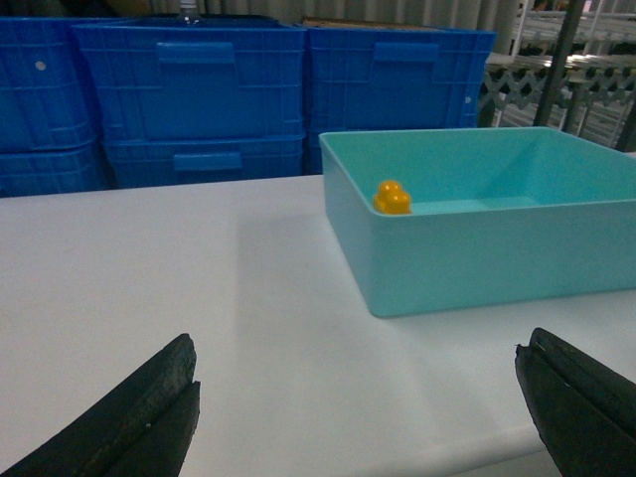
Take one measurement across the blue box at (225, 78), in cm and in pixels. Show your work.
Real size ≈ 28.9 cm
Edges: (94, 80), (301, 77)
Size in the image = √((301 − 94)² + (80 − 77)²) = 207 px
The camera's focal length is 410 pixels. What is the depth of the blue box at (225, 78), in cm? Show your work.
Depth = focal length × real size ÷ size in the image = 410 × 28.9 ÷ 207 = 57.2 cm
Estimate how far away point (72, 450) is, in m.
0.065
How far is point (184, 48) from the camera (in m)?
0.541
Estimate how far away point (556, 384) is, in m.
0.088
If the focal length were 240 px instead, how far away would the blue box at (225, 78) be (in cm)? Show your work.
Depth = focal length × real size ÷ size in the image = 240 × 28.9 ÷ 207 = 33.5 cm
